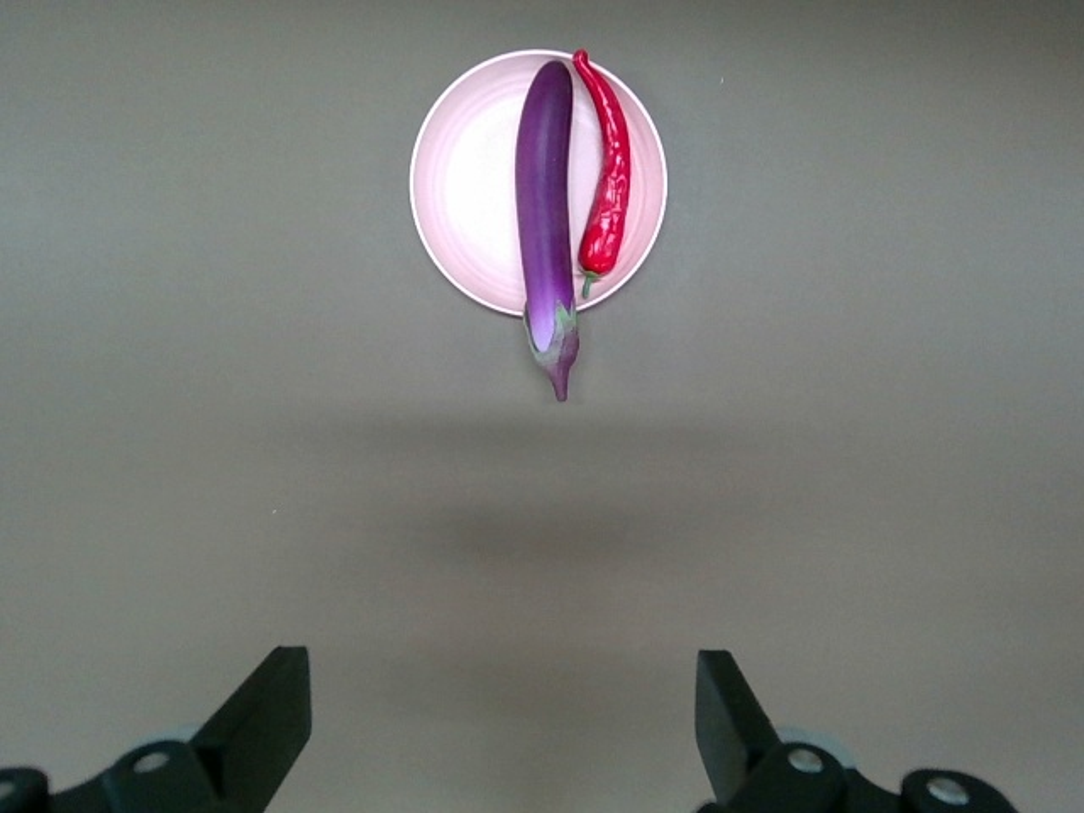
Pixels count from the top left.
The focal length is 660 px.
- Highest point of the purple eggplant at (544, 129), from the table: 6.4 centimeters.
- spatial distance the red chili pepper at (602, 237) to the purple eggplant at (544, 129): 8.8 centimeters.
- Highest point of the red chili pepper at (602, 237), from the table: 3.3 centimeters.
